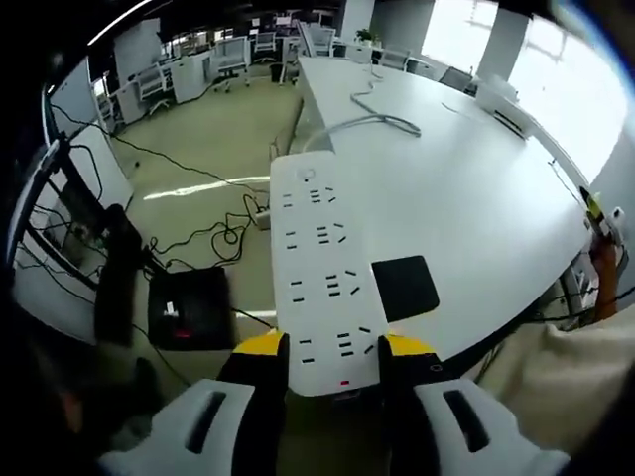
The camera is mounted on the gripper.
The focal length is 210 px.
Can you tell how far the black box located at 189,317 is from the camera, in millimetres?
Approximately 695 mm.
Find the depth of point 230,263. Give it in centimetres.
Approximately 92.6 cm.
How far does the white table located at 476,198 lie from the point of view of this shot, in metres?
Approximately 0.244 m.
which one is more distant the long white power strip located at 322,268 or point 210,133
Point 210,133.
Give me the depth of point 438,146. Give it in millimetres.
Approximately 311 mm.
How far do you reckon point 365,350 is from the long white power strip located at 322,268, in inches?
Approximately 2.6 in.
